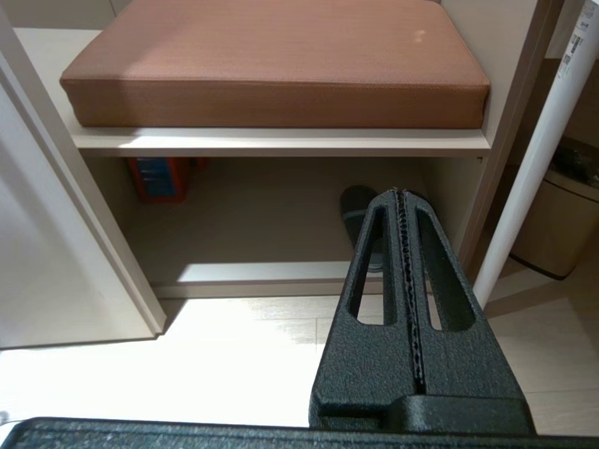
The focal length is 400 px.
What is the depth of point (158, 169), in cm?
98.4
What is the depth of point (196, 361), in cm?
83.3
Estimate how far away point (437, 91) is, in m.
0.661
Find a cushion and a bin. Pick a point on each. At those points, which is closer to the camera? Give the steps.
Cushion: at (195, 63), depth ≈ 64.9 cm
Bin: at (586, 176), depth ≈ 83.6 cm
Depths: 64.9 < 83.6
Answer: cushion
